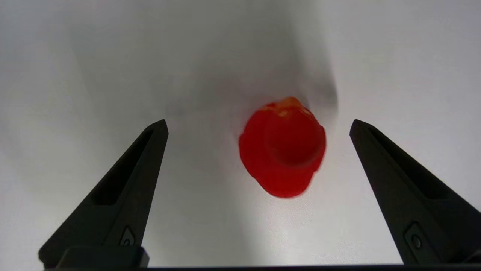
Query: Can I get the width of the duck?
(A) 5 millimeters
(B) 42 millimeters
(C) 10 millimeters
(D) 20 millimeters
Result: B
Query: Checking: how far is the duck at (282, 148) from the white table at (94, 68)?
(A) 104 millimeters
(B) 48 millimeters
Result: A
